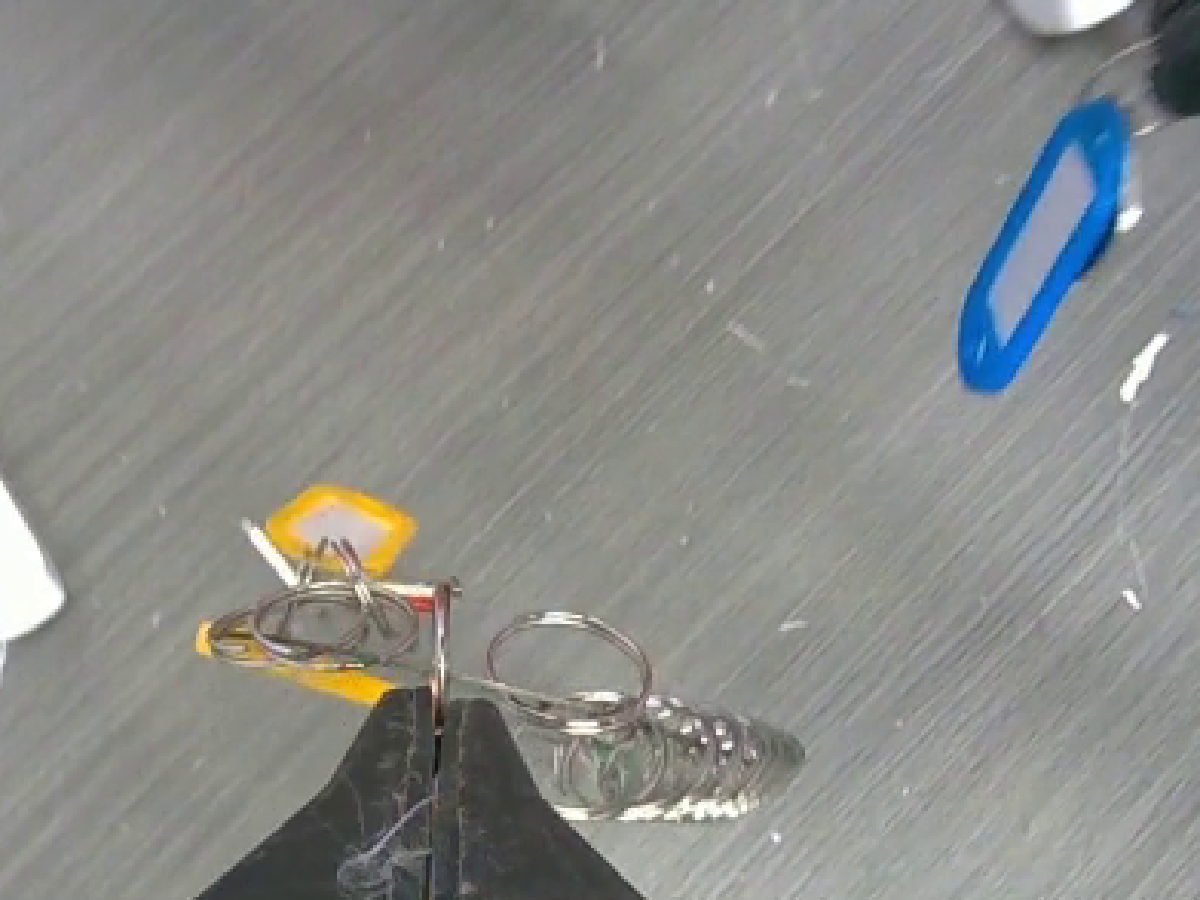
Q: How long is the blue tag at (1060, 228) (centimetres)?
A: 4.7
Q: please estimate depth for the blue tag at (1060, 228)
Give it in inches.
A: 6.9
